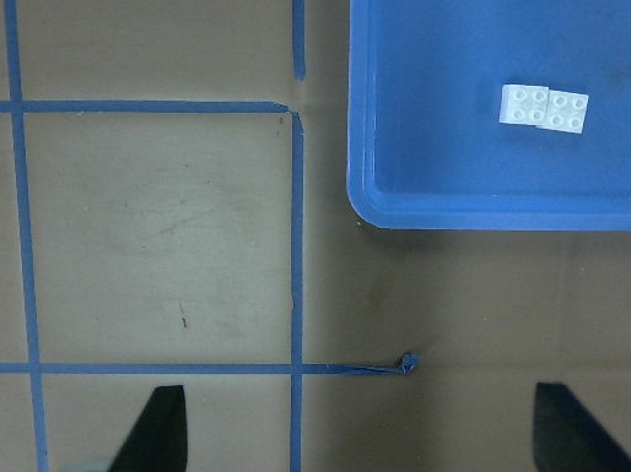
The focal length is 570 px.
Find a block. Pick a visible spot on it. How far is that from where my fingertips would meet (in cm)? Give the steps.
Where the fingertips would meet: pixel (362, 389), depth ≈ 16.0 cm
Block: pixel (524, 103), depth ≈ 46.9 cm
Ahead = object depth - fingertip depth = 46.9 - 16.0 = 30.9 cm
Right of the fingertips ≈ 15.7 cm
Down from the fingertips ≈ -12.4 cm
Total distance = √(ahead² + right² + down²) = √(30.9² + 15.7² + (-12.4)²) = 36.8 cm
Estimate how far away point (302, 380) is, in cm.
53.0
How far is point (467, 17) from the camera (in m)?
0.478
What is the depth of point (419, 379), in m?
0.529
